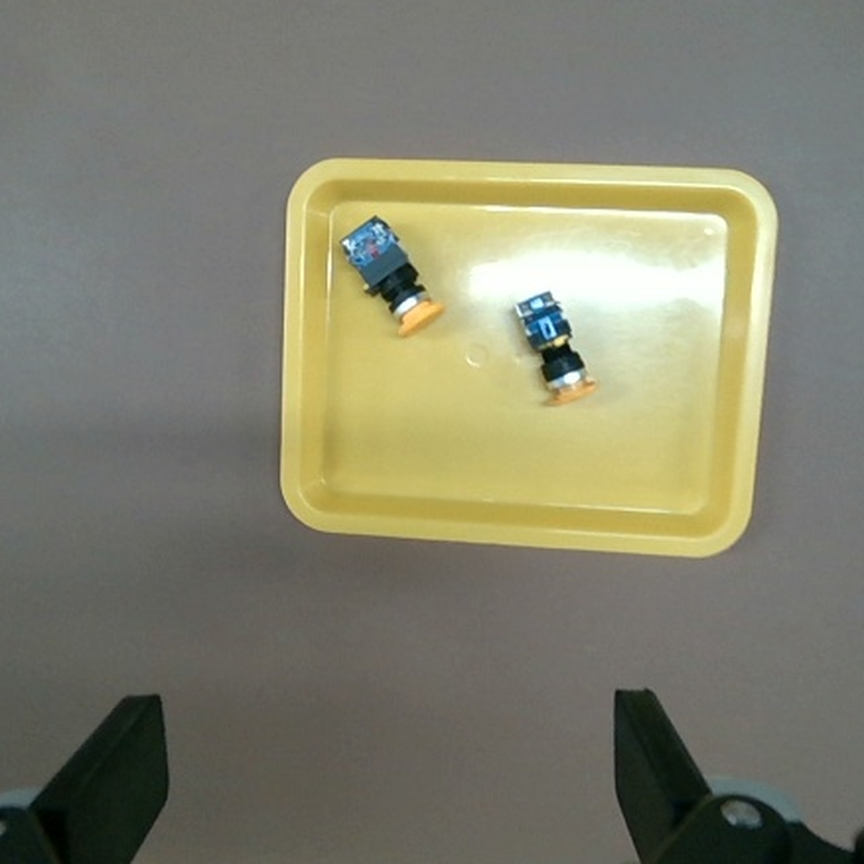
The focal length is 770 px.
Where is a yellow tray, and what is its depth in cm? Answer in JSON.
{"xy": [425, 434], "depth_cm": 56.8}
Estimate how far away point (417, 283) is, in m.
0.554
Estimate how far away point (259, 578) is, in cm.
59.2
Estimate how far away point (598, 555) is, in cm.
56.2
